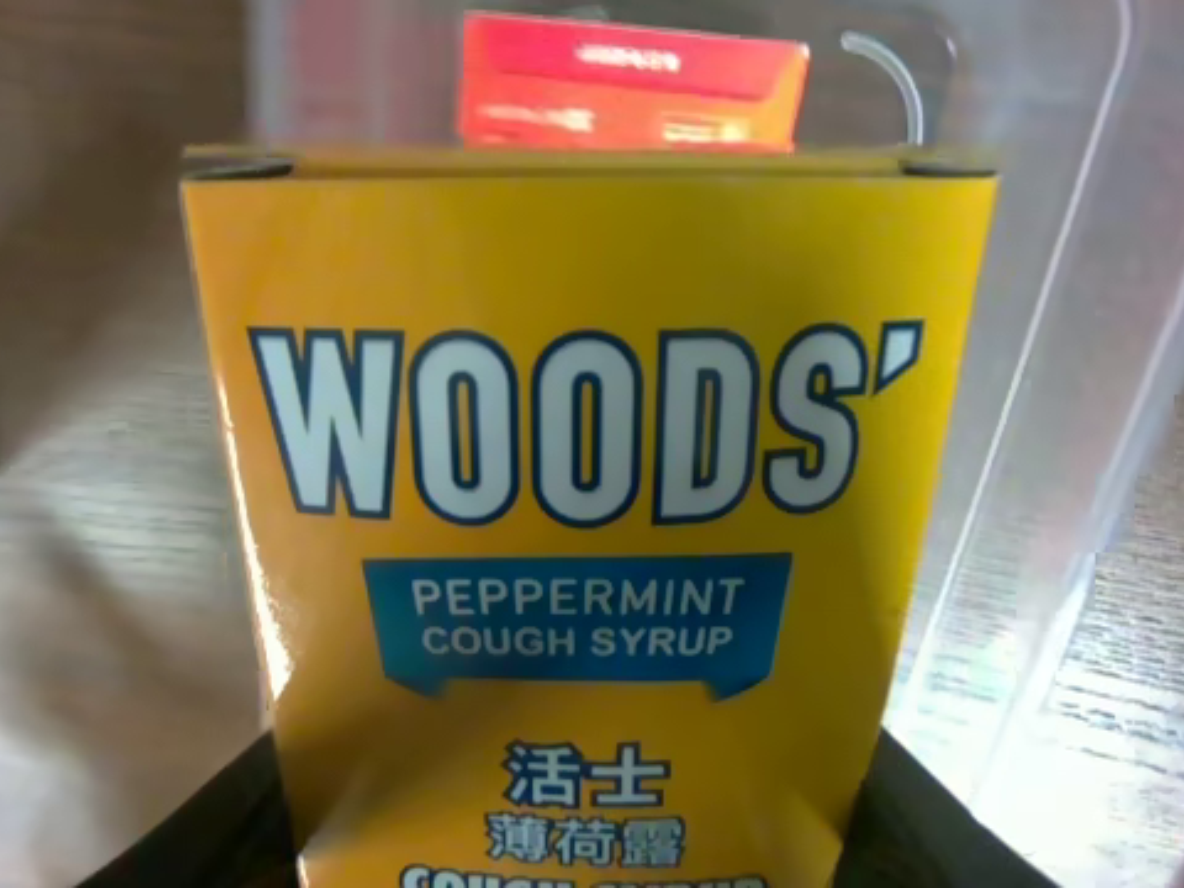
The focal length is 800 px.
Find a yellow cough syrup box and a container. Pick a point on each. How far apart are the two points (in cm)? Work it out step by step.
Yellow cough syrup box: at (588, 494), depth ~ 6.1 cm
Container: at (1128, 312), depth ~ 19.5 cm
Gap in the image plane ~ 14.6 cm
Depth gap = 19.5 - 6.1 = 13.4 cm
Distance = sqrt(gap in the image plane**2 + depth gap**2) = sqrt(14.6**2 + 13.4**2) = 19.8 cm
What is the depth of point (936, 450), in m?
0.063
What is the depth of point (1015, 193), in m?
0.190
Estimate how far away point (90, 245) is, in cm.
23.8
